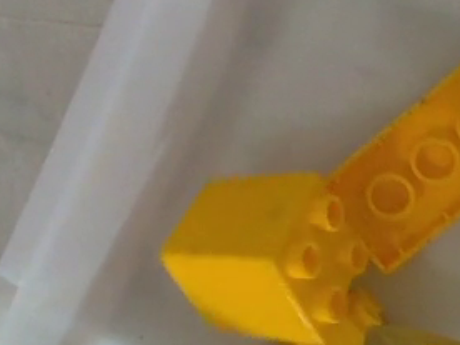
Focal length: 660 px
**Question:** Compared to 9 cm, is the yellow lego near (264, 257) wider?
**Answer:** no

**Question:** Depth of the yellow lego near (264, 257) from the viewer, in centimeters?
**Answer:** It's roughly 15.7 cm from the lens.

